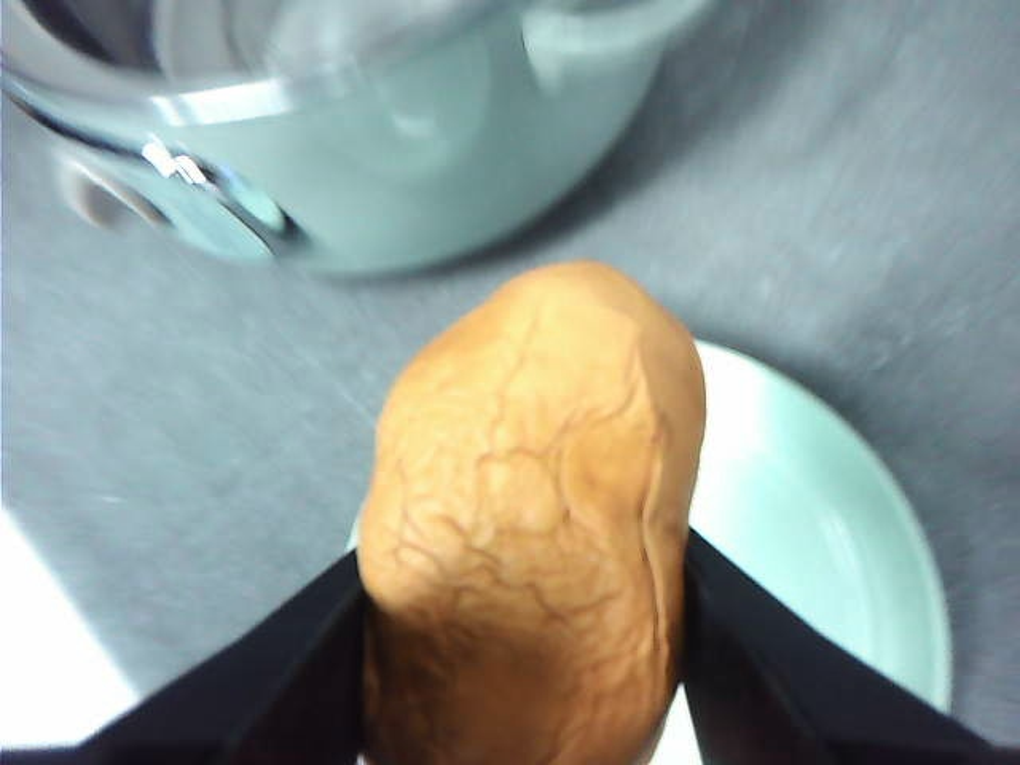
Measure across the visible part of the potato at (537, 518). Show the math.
Real span ≈ 4.3 cm
Opposite edges: (366, 500), (685, 534)
Span in the image = √((685 − 366)² + (534 − 500)²) = 321 px
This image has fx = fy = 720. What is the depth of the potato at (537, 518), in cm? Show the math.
Distance = focal length × real span ÷ span in the image = 720 × 4.3 ÷ 321 = 9.6 cm
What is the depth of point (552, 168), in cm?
25.6
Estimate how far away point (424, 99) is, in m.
0.197
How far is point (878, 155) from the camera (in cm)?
28.8
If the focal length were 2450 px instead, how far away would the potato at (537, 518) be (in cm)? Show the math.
Distance = focal length × real span ÷ span in the image = 2450 × 4.3 ÷ 321 = 32.8 cm
